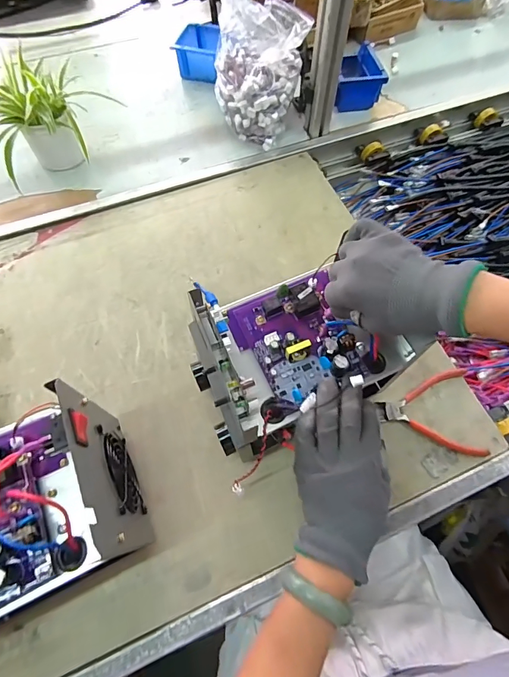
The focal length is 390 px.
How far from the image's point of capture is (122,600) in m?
0.47

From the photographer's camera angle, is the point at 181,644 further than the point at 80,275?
No

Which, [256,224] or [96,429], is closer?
[96,429]

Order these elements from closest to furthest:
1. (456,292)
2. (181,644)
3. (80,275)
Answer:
(456,292) < (181,644) < (80,275)

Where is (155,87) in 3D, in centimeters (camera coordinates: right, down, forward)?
(-22.1, -56.3, 81.1)

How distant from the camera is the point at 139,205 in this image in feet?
2.21

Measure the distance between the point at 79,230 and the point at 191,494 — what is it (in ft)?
1.53

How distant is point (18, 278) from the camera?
0.62 meters

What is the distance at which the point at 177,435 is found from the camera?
0.52 m

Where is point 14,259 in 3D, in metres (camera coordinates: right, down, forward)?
(-0.395, -0.134, 0.633)

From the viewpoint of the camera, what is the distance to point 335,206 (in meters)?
0.67

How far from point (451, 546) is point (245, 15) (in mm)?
1128

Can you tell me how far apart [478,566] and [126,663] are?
1.00 m

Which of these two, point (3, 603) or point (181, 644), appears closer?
point (3, 603)

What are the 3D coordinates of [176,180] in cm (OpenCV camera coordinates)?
(-14.6, -30.0, 69.9)

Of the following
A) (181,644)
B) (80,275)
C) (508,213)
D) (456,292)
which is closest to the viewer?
(456,292)

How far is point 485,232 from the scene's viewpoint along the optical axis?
703mm

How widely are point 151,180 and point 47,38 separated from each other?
0.57m

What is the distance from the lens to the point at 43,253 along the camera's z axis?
0.64 meters

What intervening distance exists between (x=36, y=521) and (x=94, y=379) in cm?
22.7

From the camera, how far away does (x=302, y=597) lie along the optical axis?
1.165 feet

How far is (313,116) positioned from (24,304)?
23.87 inches

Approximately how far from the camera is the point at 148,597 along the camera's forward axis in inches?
18.44
